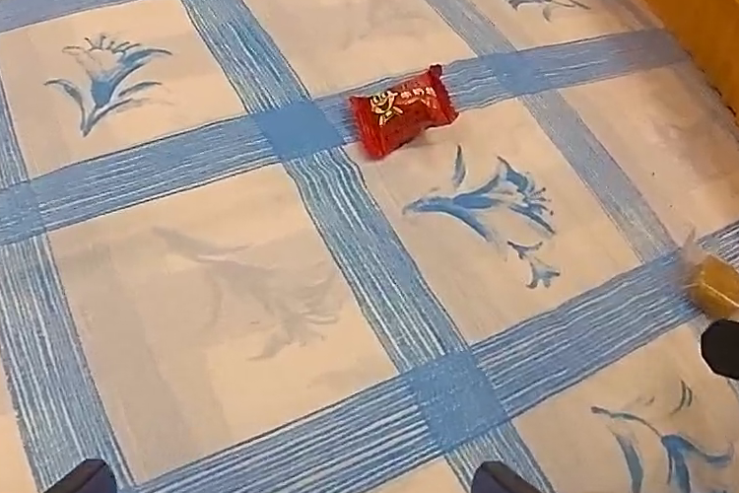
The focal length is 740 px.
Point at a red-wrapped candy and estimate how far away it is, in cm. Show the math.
Position in the image: (415, 104)
Opposite edges: (358, 130), (449, 96)
Size in the image = √((449 − 358)² + (130 − 96)²) = 97 px
Actual size ≈ 3.7 cm
Distance from the camera = focal length × actual size ÷ size in the image = 740 × 3.7 ÷ 97 = 28.2 cm
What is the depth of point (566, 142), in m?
0.290
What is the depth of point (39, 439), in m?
0.202
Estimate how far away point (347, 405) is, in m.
0.218
